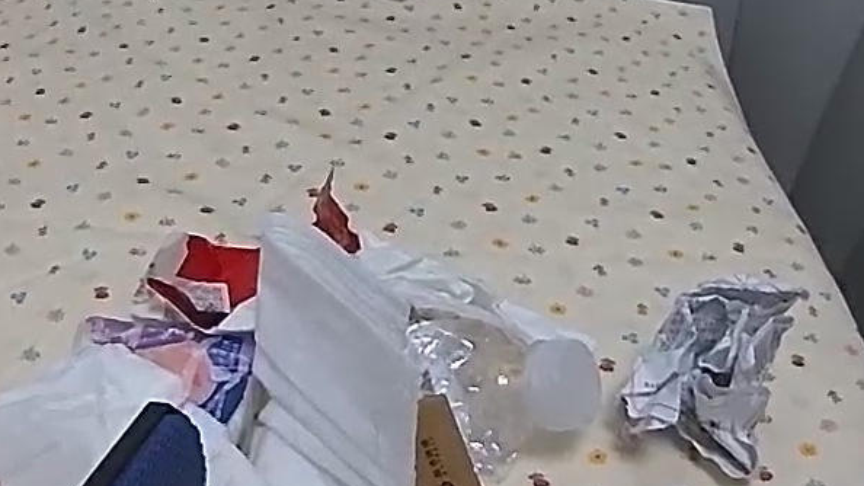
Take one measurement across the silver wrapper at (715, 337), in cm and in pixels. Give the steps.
Actual size ≈ 6.5 cm
Edge pixels: (685, 440), (733, 278)
Apparent size = sqrt((733 - 685)^2 + (440 - 278)^2) = 169 px
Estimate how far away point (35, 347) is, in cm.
31.0
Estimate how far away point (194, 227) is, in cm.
39.3
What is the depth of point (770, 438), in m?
0.347
